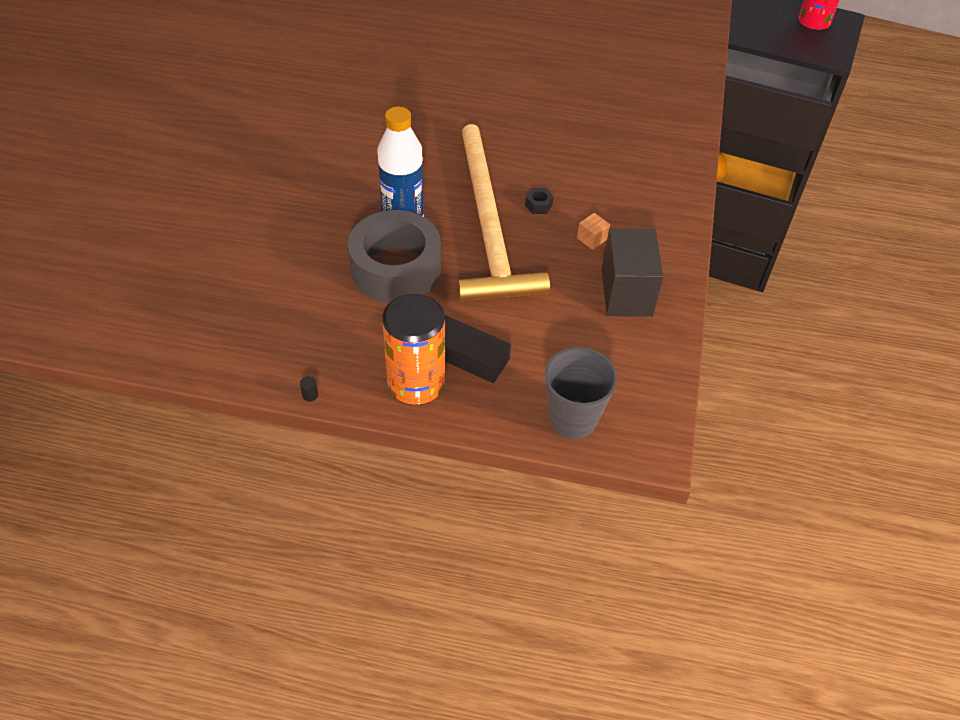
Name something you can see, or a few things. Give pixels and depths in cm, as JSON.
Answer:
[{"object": "nut", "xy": [537, 197], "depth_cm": 129.3}, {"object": "bottle", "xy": [400, 164], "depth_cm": 115.7}]

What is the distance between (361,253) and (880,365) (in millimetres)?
1512

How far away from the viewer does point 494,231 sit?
122.4cm

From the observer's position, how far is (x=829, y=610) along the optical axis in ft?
6.09

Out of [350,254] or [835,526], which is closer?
[350,254]

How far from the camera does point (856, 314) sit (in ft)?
7.60

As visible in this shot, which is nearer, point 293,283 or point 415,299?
point 415,299

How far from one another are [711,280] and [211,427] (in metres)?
1.23

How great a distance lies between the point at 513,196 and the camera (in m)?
1.30

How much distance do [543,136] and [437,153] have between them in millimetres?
156

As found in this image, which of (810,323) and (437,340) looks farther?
(810,323)

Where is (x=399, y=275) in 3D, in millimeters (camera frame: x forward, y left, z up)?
(1143, 96, 100)

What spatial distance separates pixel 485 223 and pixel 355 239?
172mm

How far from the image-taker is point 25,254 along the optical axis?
47.68 inches

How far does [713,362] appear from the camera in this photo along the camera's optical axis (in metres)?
2.21

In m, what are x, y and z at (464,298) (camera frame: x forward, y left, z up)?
(1.170, 0.019, 0.075)

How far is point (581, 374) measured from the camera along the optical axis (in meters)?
1.06

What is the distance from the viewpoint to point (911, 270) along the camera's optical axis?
7.908ft
